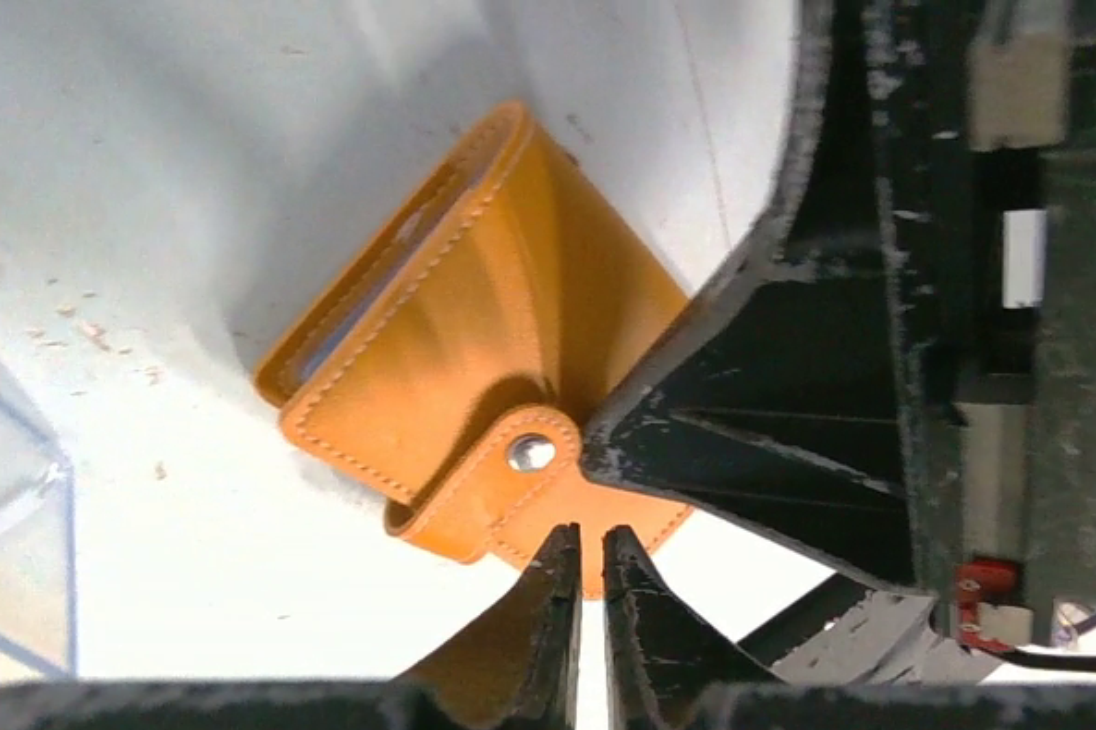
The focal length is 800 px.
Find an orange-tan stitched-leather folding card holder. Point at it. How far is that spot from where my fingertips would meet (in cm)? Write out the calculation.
Where the fingertips would meet: pixel (590, 547), depth ~ 14.9 cm
Orange-tan stitched-leather folding card holder: pixel (438, 374), depth ~ 15.7 cm
Ahead = object depth - fingertip depth = 15.7 - 14.9 = 0.8 cm
Right of the fingertips ~ -3.0 cm
Down from the fingertips ~ -3.3 cm
Total distance = sqrt(ahead**2 + right**2 + down**2) = sqrt(0.8**2 + (-3.0)**2 + (-3.3)**2) = 4.5 cm
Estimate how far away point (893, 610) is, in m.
0.317
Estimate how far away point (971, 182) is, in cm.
8.7
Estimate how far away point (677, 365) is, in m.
0.141
